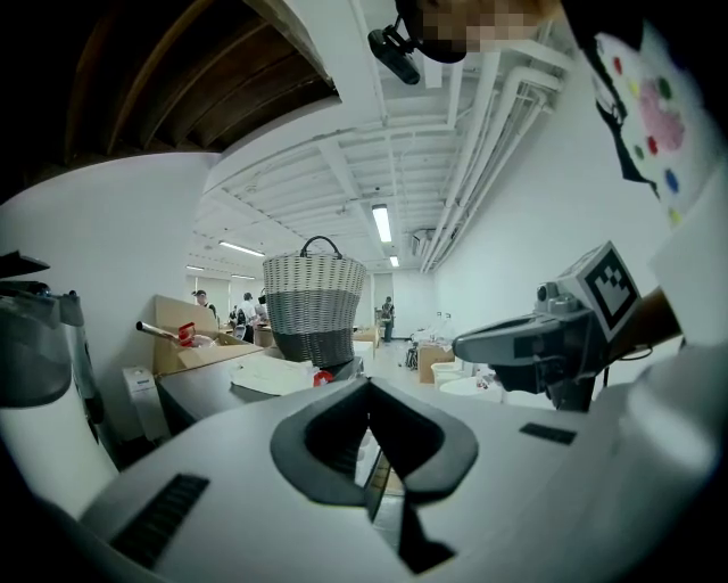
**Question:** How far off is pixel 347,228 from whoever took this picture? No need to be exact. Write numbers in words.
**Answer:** three hundred thirty-six centimetres

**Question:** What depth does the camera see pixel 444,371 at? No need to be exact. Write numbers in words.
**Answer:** two hundred seventeen centimetres

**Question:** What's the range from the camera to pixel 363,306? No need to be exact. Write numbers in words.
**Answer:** four hundred sixty-four centimetres

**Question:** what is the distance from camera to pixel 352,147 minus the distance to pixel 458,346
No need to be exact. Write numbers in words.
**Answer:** one hundred twenty-seven centimetres

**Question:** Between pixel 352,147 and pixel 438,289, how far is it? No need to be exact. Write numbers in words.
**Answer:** three hundred ninety-one centimetres

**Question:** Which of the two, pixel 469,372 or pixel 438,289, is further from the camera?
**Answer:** pixel 438,289

